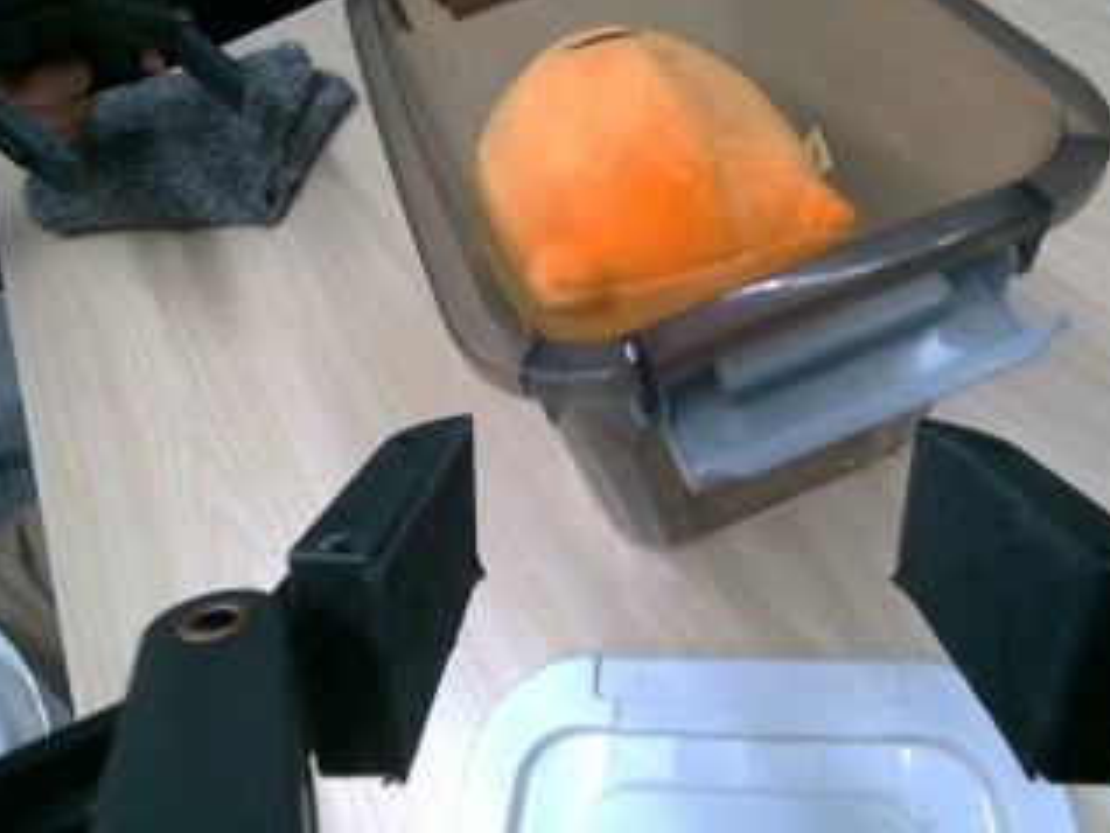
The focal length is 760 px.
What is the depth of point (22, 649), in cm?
39.1
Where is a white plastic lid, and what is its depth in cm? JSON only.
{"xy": [628, 743], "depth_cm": 23.4}
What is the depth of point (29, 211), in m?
0.428
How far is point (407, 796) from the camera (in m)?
0.237
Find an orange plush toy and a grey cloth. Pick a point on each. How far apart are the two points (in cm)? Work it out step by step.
Orange plush toy: pixel (656, 194), depth ≈ 23.0 cm
Grey cloth: pixel (197, 162), depth ≈ 41.7 cm
Offset in the image plane ≈ 25.3 cm
Depth offset = 41.7 − 23.0 = 18.7 cm
Total distance = √(offset in the image plane² + depth offset²) = √(25.3² + 18.7²) = 31.5 cm
